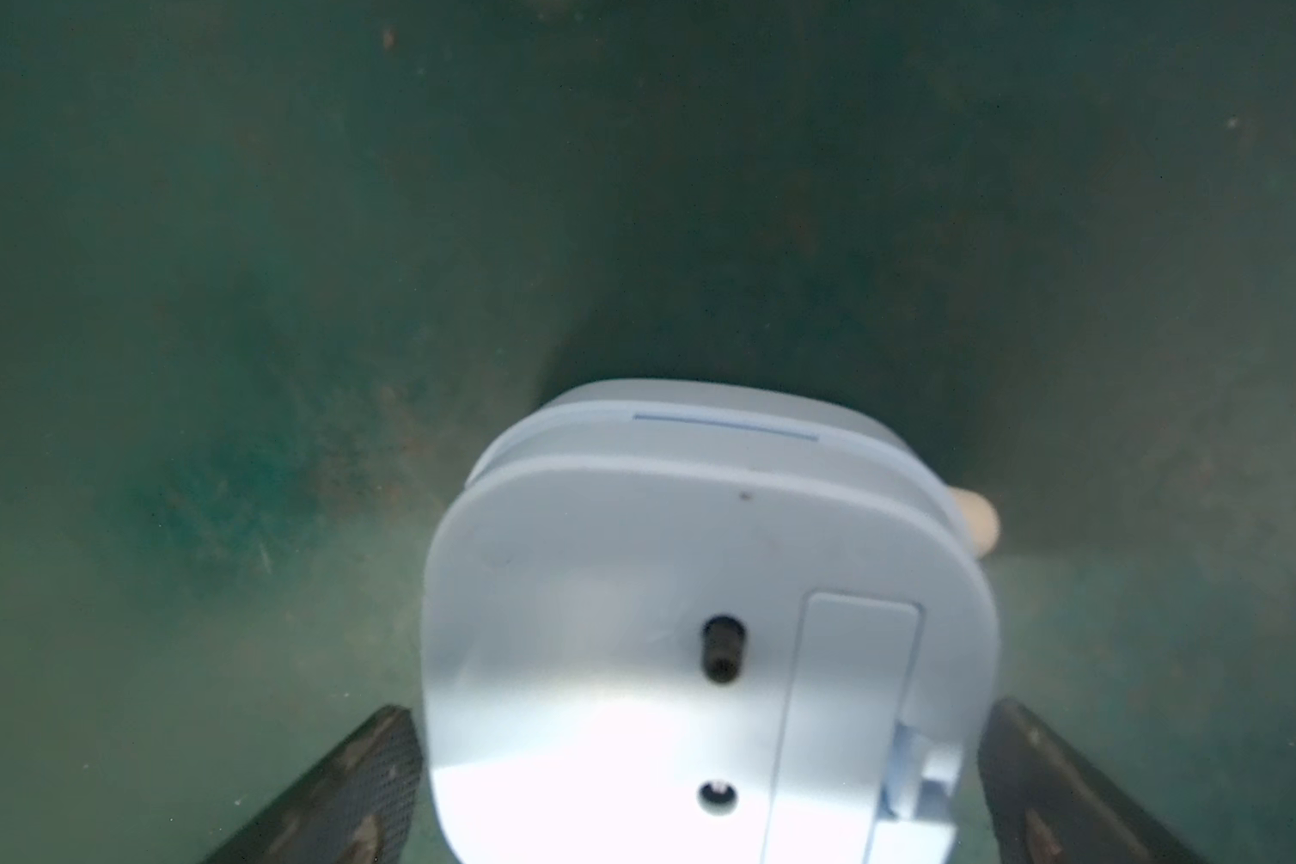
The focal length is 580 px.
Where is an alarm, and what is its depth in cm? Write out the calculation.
Location: (653, 621)
Edge pixels: (420, 659), (999, 659)
Apparent span = 999 - 420 = 579 px
True span ~ 8.9 cm
Distance from the camera = focal length * true span / apparent span = 580 * 8.9 / 579 = 8.9 cm
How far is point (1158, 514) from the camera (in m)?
0.117
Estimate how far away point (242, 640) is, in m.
0.149
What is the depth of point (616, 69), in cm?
10.4
